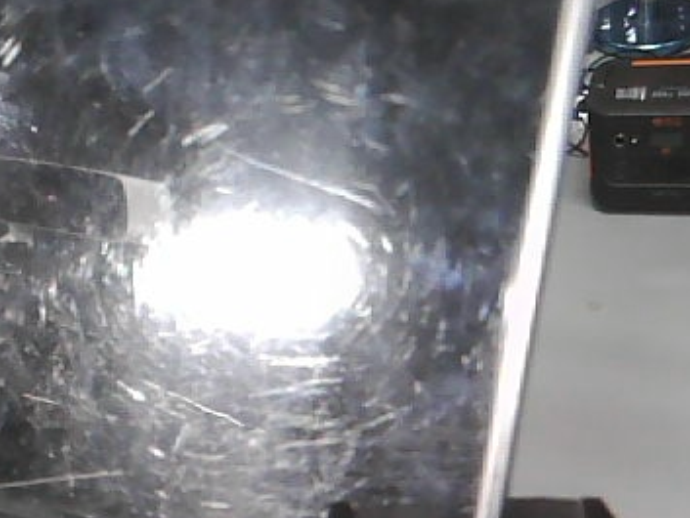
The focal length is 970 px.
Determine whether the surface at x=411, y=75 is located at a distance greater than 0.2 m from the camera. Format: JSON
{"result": false}
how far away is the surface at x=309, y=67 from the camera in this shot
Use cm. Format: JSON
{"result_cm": 15.4}
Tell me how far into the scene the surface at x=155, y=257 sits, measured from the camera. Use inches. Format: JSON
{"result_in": 6.6}
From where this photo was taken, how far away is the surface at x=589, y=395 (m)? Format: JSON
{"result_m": 1.682}
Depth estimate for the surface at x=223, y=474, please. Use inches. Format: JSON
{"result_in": 6.2}
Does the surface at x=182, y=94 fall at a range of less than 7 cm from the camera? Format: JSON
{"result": false}
